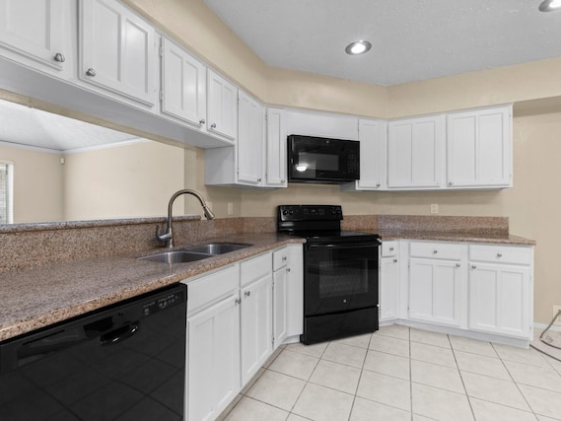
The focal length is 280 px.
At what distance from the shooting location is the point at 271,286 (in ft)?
6.90

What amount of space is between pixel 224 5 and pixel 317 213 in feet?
6.69

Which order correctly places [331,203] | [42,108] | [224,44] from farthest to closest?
[331,203]
[224,44]
[42,108]

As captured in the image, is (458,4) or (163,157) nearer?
(458,4)

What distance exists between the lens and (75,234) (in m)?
1.42

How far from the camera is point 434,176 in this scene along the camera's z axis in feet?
9.84

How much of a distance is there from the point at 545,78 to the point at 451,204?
1353 millimetres

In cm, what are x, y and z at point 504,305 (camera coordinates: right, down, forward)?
(191, 81, 249)

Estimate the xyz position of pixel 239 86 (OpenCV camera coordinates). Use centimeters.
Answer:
(-35, -103, 234)

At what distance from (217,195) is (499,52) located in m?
2.79

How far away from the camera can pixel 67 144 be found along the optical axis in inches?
77.9

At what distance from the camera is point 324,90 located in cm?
296

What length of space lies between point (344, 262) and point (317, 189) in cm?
102

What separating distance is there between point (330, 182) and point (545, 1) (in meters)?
2.02

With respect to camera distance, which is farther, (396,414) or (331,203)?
(331,203)

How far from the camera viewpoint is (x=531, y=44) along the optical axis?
241cm

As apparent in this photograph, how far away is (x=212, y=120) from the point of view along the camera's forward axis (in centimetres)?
199

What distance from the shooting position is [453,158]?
9.60ft

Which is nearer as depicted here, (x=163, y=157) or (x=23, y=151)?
(x=23, y=151)

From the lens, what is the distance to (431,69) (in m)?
2.83

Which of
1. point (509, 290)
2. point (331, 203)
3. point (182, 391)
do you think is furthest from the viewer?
point (331, 203)

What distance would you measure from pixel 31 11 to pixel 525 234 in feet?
13.2

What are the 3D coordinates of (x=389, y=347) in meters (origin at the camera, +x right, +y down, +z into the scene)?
(0.92, 1.16, 2.42)
